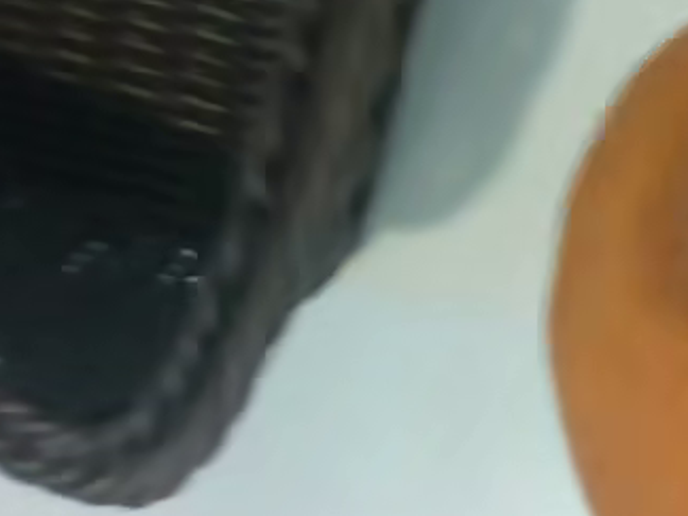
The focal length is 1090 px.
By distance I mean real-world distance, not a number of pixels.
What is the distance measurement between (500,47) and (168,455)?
13.2cm

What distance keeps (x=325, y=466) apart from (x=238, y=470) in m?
0.029

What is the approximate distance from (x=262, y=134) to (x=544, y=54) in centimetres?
10.1

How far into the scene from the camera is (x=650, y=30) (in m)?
0.262

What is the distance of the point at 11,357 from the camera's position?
25.2 cm

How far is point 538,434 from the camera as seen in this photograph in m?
0.292

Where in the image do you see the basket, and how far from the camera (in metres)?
[298, 196], 0.204 metres

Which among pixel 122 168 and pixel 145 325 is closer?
pixel 145 325

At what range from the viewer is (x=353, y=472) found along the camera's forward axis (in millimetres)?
318

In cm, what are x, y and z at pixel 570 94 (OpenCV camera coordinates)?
(5.8, -4.2, 27.3)

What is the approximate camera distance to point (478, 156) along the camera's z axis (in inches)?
11.27

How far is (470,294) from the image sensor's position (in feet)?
0.965

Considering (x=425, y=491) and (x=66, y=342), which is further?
(x=425, y=491)

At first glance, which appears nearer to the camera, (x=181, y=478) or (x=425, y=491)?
(x=181, y=478)

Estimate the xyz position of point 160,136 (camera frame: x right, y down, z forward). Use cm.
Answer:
(-5.4, -3.6, 32.3)

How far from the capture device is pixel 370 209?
0.991 feet

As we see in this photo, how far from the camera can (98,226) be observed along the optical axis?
31.5cm

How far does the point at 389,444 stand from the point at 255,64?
0.113m
